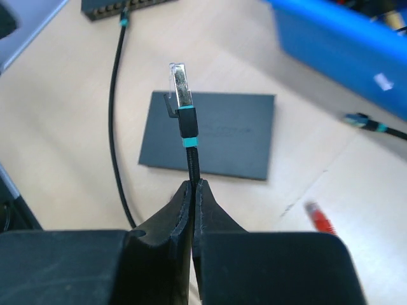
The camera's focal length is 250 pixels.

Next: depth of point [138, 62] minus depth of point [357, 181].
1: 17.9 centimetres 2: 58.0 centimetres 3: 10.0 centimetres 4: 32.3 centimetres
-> 3: 10.0 centimetres
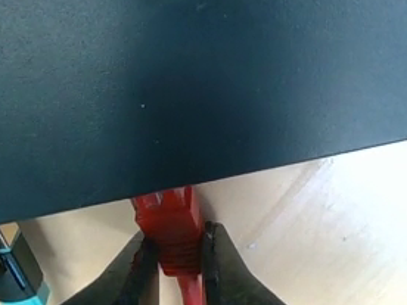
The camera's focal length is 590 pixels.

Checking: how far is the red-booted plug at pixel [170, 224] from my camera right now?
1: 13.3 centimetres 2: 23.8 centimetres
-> 1: 13.3 centimetres
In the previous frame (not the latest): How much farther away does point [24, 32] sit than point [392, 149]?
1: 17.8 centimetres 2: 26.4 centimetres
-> 1: 17.8 centimetres
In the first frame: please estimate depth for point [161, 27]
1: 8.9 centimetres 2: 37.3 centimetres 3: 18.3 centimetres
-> 2: 37.3 centimetres
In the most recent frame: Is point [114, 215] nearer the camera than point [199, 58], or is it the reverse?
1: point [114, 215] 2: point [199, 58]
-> 2: point [199, 58]
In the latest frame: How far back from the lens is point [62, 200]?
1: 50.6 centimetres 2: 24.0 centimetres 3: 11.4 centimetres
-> 3: 11.4 centimetres
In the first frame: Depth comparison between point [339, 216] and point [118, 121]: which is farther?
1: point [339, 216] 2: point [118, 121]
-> 2: point [118, 121]
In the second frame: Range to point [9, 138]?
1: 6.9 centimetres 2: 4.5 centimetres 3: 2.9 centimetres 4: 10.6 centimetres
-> 4: 10.6 centimetres
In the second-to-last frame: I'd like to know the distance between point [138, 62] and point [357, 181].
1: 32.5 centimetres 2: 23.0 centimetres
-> 1: 32.5 centimetres
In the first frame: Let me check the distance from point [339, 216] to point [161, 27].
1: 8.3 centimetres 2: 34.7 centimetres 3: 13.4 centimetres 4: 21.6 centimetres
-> 2: 34.7 centimetres
